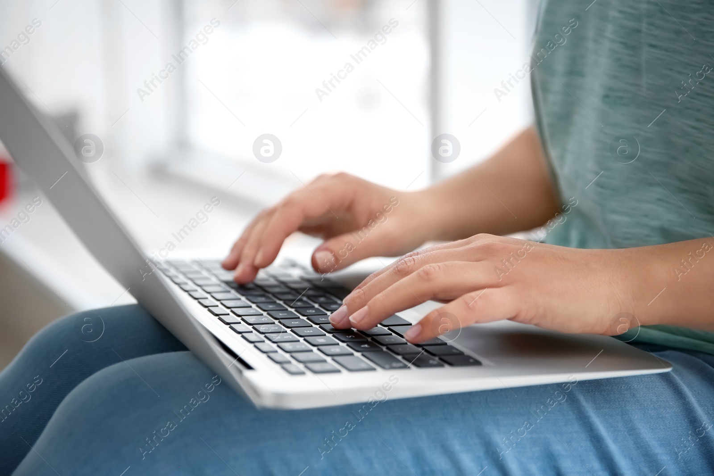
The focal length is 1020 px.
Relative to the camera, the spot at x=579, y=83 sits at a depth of 78.9 cm.
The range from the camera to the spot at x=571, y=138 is 78.6 cm.
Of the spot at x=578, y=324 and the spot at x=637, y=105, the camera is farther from the spot at x=637, y=105.
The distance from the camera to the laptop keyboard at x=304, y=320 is 64.7 cm.
